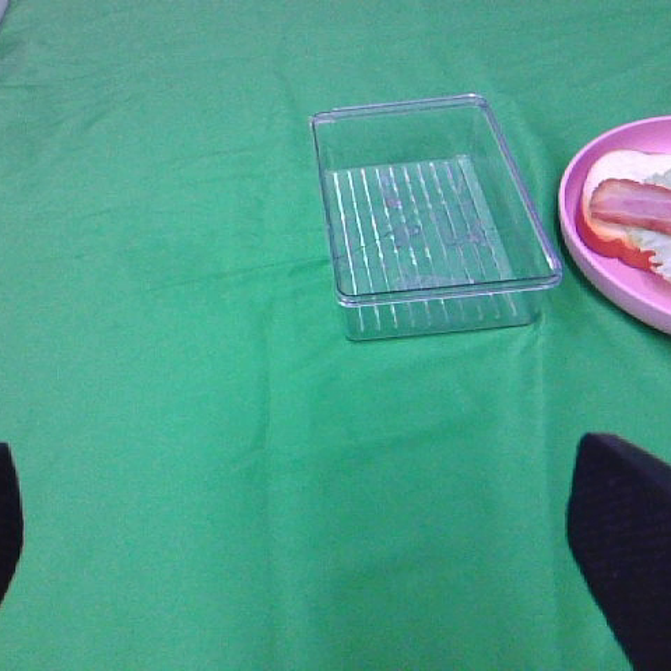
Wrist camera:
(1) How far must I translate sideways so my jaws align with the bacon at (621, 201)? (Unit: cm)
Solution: Right 22.1 cm.
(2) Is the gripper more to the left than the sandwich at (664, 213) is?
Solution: Yes.
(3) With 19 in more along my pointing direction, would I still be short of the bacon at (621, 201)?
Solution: No.
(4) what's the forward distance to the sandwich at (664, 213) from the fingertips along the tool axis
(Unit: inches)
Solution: Approx. 13.2 in.
